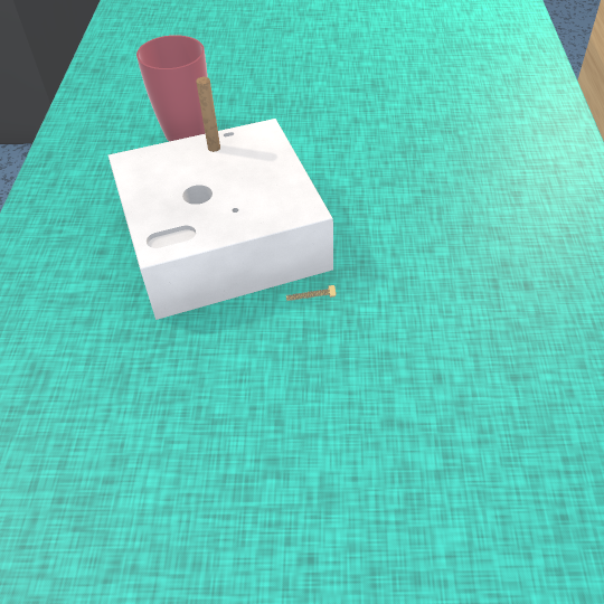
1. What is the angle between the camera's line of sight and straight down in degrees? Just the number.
41
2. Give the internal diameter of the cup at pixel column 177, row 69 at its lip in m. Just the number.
0.052
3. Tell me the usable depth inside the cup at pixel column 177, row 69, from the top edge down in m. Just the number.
0.077
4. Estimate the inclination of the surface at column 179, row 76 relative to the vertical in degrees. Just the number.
1
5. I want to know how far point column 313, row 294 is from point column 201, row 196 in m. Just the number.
0.113
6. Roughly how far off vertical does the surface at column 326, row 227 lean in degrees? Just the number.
0
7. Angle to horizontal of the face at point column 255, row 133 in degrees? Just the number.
0
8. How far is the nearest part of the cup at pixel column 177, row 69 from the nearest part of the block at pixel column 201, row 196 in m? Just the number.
0.055
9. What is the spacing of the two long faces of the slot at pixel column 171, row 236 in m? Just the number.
0.016
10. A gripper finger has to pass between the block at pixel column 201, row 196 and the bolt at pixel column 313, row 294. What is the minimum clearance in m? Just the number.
0.015
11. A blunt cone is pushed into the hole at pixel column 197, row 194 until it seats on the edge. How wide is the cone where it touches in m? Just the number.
0.021
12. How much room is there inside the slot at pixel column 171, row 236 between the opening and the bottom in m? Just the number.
0.004
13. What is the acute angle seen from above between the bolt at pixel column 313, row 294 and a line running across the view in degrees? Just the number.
9
